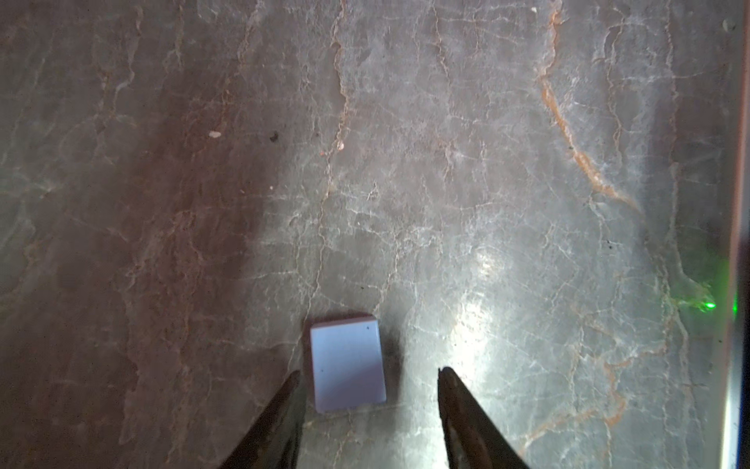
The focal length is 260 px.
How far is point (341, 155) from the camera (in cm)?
13.7
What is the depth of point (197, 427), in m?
0.114
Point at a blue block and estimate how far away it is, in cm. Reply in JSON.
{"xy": [345, 342], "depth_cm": 10.9}
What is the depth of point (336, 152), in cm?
13.7
